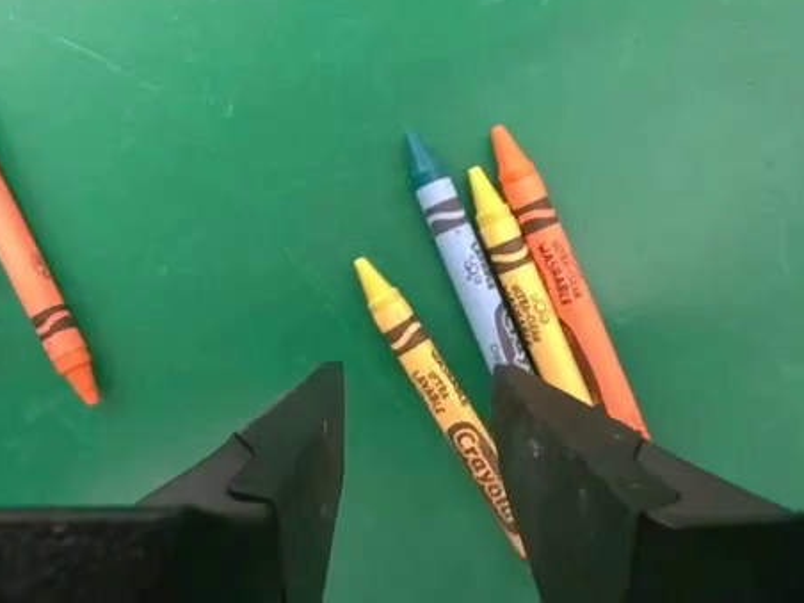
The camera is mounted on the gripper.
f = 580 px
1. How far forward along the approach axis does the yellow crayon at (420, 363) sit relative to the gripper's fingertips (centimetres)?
2.0 centimeters
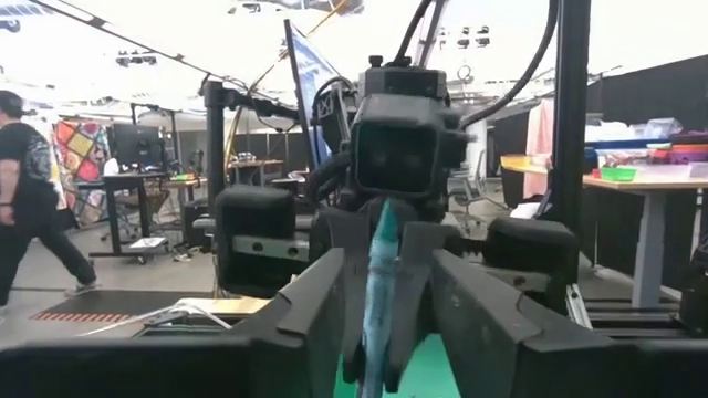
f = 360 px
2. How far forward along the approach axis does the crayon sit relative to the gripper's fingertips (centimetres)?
0.9 centimeters
